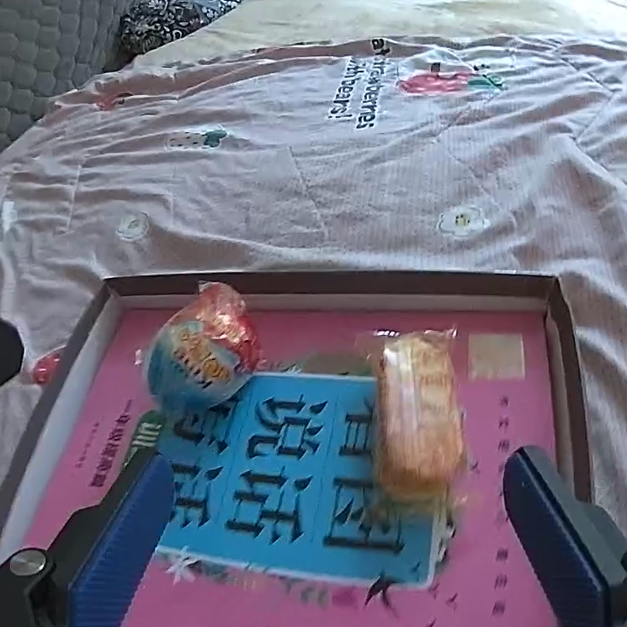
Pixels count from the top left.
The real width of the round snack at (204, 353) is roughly 70 mm.
